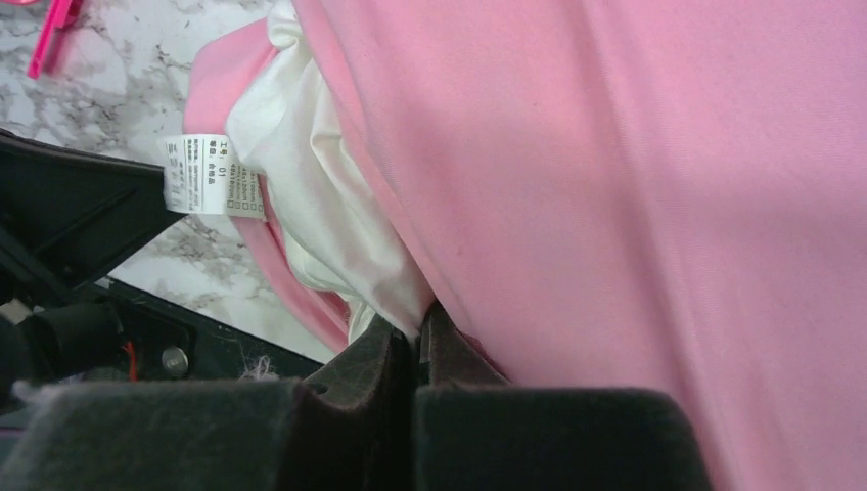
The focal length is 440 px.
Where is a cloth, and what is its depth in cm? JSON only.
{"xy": [348, 255], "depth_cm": 11.6}
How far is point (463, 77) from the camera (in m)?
0.111
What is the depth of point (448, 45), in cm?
11.1
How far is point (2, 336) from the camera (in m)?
0.328
